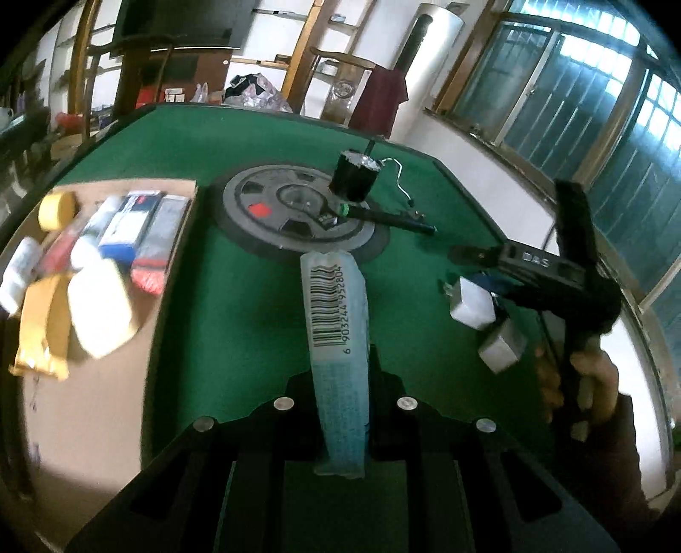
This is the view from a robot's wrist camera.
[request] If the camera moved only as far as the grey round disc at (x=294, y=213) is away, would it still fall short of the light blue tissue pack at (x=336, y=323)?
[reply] no
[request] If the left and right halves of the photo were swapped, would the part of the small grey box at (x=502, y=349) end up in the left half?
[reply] yes
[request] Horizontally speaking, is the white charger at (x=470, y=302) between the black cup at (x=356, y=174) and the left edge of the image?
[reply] no
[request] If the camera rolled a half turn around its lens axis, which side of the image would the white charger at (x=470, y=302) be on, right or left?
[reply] left
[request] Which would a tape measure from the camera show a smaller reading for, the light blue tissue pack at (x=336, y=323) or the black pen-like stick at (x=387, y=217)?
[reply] the light blue tissue pack
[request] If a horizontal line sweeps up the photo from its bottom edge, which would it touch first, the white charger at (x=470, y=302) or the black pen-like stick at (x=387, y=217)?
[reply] the white charger
